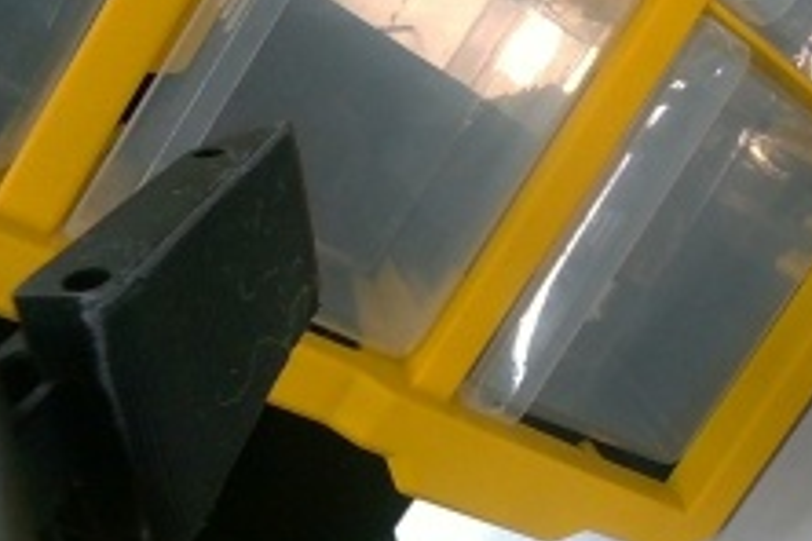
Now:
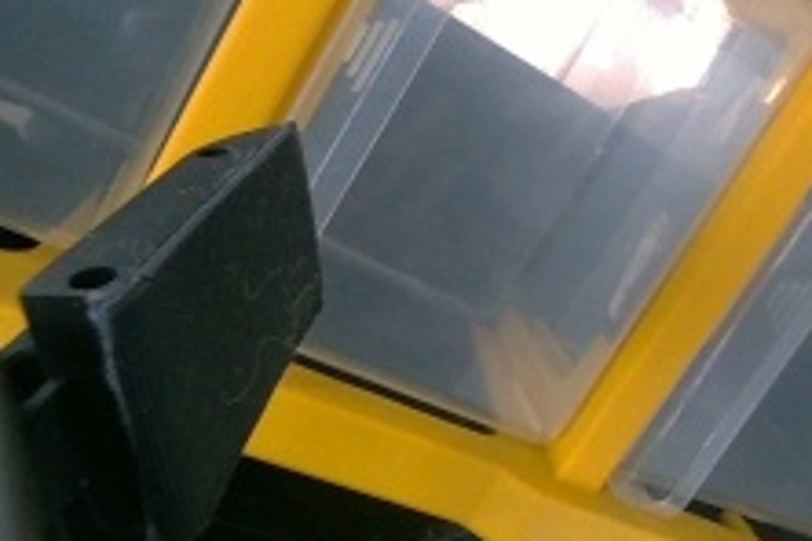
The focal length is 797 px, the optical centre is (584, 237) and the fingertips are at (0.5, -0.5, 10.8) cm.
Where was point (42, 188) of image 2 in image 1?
out of view
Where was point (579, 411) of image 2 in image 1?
[431, 329]
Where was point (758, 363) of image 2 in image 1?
[583, 291]
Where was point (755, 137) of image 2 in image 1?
[575, 96]
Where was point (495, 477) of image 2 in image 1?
[355, 377]
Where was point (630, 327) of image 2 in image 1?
[473, 258]
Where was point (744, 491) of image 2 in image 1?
[588, 414]
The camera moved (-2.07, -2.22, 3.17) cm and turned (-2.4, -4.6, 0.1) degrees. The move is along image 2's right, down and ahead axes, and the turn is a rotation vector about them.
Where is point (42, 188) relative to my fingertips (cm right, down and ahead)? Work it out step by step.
Match in image 1: out of view, so can't triangulate
Depth: about 12.7 cm
Right of the camera = (x - centre x) * depth / focal length = (42 - 584) * 12.7 / 797 = -8.6 cm
Down from the camera = (y - centre y) * depth / focal length = (188 - 237) * 12.7 / 797 = -0.8 cm
Offset = (right, down, depth) - fingertips = (-8.6, -0.8, 12.7) - (0.5, -0.5, 10.8) = (-9.1, -0.3, 1.9) cm
Between the fingers? no
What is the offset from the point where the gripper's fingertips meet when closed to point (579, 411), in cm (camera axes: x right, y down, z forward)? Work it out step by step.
Match in image 1: (431, 329)
Lens distortion: small
Without the rotation = (431, 329) rotated by (2.4, 4.6, -0.1) degrees = (497, 295)
Shift in y = 295 - 411 = -116 px
Pixels from centre = 295 - 237 = 58 px
Depth = (focal length * move down - pixels from centre * move ahead) / shift = (797 * (-2.22) - 58 * 3.17) / (-116) = (-1769.34 - 183.86) / (-116) = -1953.2 / (-116) = 16.8 cm
Right of the camera = (x - centre x) * depth / focal length = (579 - 584) * 16.8 / 797 = -0.1 cm
Down from the camera = (y - centre y) * depth / focal length = (411 - 237) * 16.8 / 797 = 3.7 cm
Offset = (right, down, depth) - fingertips = (-0.1, 3.7, 16.8) - (0.5, -0.5, 10.8) = (-0.6, 4.2, 6.0) cm
Between the fingers? no
